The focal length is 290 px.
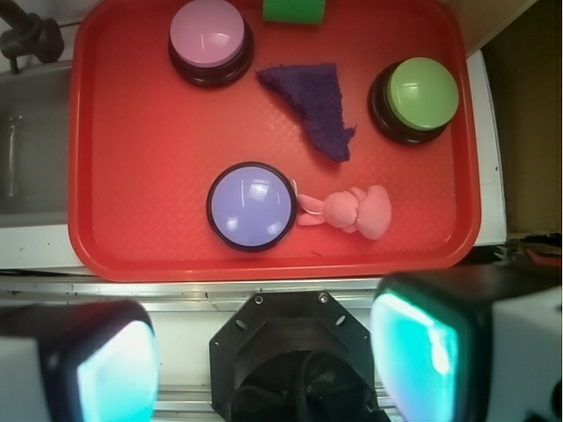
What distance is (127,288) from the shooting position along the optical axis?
279mm

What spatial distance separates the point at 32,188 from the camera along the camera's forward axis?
0.285 metres

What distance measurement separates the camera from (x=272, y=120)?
0.290 meters

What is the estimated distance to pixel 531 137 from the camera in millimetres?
270

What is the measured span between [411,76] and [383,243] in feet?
0.525

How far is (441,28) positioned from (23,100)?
1.509ft

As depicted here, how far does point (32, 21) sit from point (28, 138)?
0.119m

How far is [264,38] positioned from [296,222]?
0.194 meters

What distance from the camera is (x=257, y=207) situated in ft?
0.836

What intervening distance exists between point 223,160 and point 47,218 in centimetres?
19.0

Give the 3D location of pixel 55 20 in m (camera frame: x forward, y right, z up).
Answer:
(0.289, -0.234, 0.216)

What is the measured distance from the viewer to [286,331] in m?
0.234

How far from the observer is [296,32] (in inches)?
11.61

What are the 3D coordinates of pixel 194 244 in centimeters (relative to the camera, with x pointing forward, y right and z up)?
(28.3, -7.1, -2.9)

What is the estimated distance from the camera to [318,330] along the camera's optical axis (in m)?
0.249

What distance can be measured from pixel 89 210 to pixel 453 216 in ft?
1.208

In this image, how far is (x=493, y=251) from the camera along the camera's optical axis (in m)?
0.291

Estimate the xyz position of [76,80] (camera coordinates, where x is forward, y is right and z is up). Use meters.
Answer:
(0.279, -0.193, 0.137)
